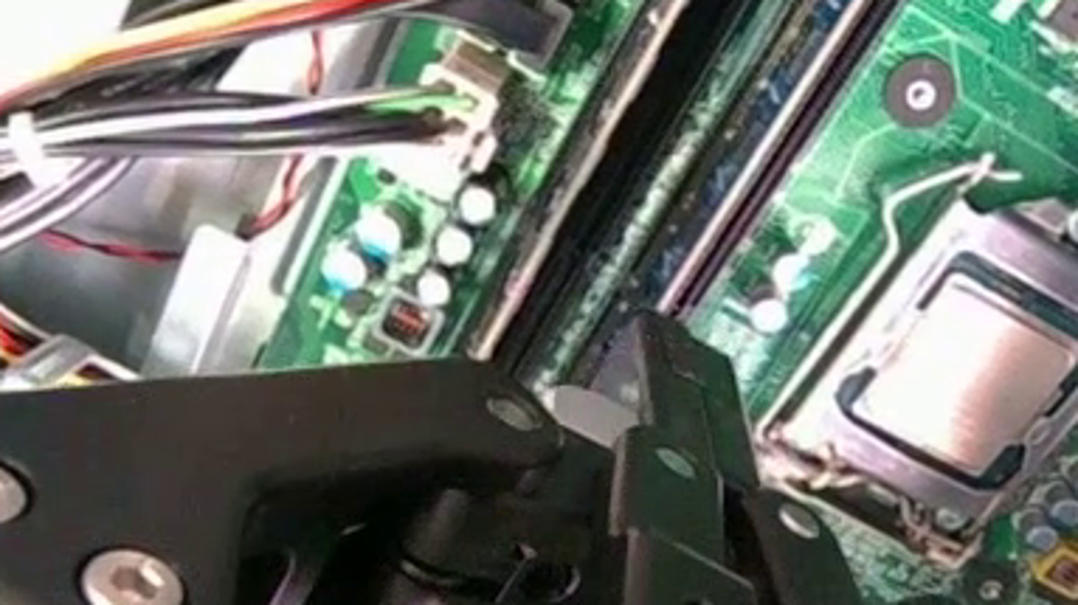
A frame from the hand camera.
Query: Hey, the place where the motherboard located at (1054, 187) is: how would the processor socket located at (961, 364) have to move to get there, in the camera's left/right, up/down and forward/back?
Result: 12 millimeters right; 30 millimeters up; 12 millimeters back
Query: Is the processor socket too big across to fit between gripper fingers set to 27 millimeters? (Y/N)
Result: Y
